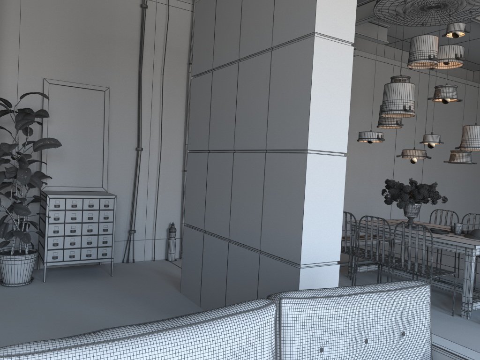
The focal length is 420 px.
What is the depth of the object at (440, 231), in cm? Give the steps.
Endpoints: (429, 229), (449, 232)
True size ≈ 23.9 cm
Size in pixels = √((449 − 429)² + (232 − 229)²) = 20 px
Distance = focal length × true size / size in pixels = 420 × 23.9 / 20 = 501.9 cm
